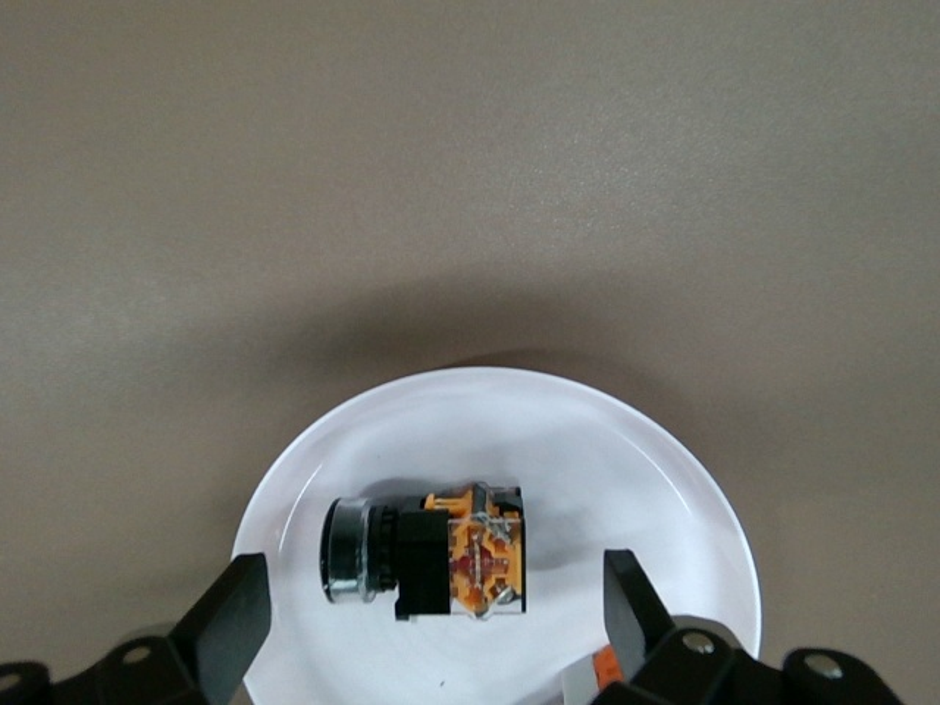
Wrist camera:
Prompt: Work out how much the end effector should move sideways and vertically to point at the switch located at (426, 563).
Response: 0.4 cm left, 1.1 cm down.

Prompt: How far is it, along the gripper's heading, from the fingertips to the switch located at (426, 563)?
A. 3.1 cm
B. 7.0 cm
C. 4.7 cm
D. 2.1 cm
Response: D

